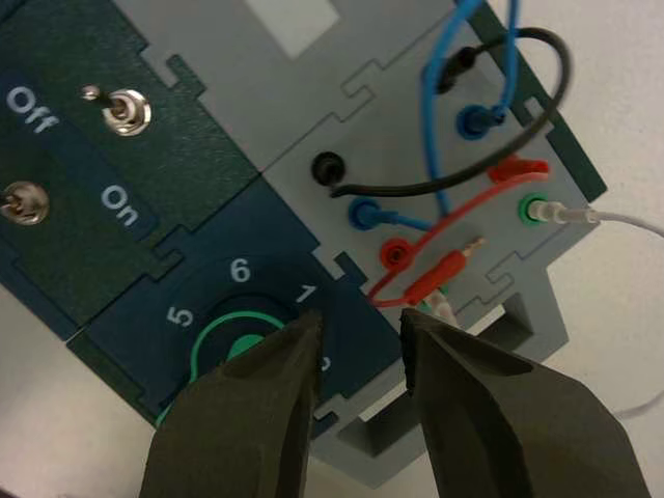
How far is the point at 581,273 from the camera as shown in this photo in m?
0.290

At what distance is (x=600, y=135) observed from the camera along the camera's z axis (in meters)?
0.271

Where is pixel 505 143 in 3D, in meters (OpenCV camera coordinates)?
(0.071, -0.043, 0.178)

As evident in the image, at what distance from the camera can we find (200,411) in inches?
2.96

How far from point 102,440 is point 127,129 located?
0.222 meters

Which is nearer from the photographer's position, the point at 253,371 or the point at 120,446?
the point at 253,371

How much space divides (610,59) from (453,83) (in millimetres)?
159

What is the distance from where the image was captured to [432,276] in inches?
7.24

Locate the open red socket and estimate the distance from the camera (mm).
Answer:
(394, 252), 184 mm

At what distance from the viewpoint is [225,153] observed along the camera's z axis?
17.2 centimetres

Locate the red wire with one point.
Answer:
(464,209)

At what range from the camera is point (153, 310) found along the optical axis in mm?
182

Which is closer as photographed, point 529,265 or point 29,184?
point 29,184

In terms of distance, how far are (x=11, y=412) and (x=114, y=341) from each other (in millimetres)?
163

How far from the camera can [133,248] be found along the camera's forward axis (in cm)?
17.7

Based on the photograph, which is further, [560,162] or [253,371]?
[560,162]

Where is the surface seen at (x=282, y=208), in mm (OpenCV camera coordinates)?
(-20, -17, 178)

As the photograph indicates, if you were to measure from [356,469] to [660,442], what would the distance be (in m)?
0.260

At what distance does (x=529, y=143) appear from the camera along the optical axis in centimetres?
17.9
